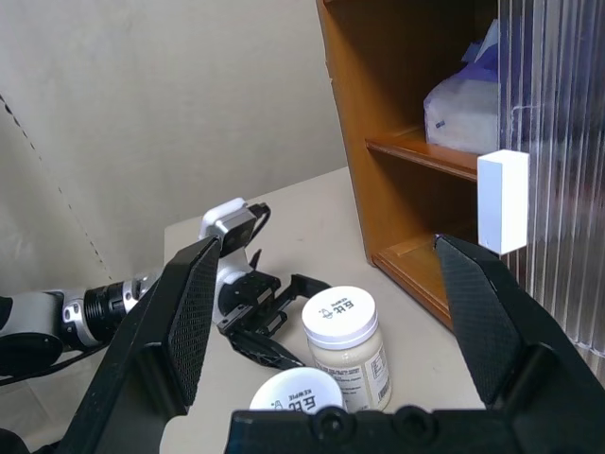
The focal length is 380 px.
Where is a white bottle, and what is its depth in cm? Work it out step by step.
Location: (338, 316)
Edge pixels: (314, 357), (382, 343)
Size in the image = sqrt((382 - 314)**2 + (357 - 343)**2) = 69 px
Actual size ~ 4.7 cm
Depth = focal length * actual size / size in the image = 380 * 4.7 / 69 = 25.9 cm
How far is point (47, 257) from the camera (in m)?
0.832
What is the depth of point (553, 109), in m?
0.167
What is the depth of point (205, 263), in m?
0.096
